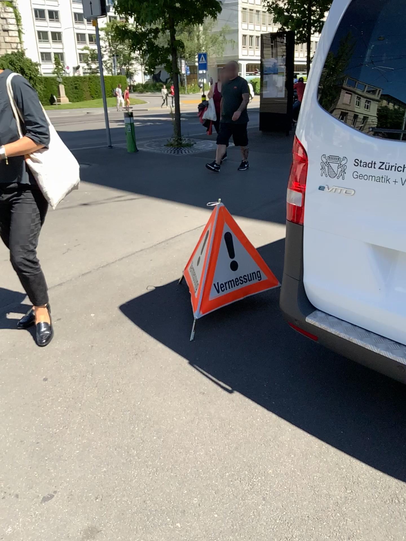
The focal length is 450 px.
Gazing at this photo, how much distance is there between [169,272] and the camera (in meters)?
3.40

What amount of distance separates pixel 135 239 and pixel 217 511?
9.05 ft

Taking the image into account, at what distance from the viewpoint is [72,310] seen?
2.93 meters

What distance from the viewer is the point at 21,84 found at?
2207mm

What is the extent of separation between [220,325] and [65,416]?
1.05m

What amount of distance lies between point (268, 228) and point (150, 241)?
119 cm

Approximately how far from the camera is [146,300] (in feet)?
9.96

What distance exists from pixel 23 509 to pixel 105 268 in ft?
6.95

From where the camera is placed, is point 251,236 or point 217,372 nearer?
point 217,372

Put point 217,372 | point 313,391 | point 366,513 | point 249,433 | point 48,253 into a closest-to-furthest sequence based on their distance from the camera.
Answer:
point 366,513 → point 249,433 → point 313,391 → point 217,372 → point 48,253

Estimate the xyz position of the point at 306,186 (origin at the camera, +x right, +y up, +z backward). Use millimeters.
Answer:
(410, 331, -1812)

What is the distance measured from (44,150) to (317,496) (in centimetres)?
194

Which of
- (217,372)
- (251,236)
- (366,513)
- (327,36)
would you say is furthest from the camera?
(251,236)

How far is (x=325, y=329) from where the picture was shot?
1879 millimetres

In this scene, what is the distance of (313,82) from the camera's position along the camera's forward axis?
1679 mm

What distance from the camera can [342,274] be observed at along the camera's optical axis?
1800 millimetres

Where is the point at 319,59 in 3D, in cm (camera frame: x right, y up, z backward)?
(42, 77, -166)

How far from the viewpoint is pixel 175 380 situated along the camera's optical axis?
2219 mm

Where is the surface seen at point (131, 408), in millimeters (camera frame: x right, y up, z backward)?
(-325, -622, -2031)

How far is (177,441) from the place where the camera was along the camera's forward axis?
6.01 ft

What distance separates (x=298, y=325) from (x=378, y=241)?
2.26ft

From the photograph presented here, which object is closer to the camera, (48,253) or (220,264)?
(220,264)

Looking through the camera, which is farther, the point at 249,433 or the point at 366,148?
the point at 249,433
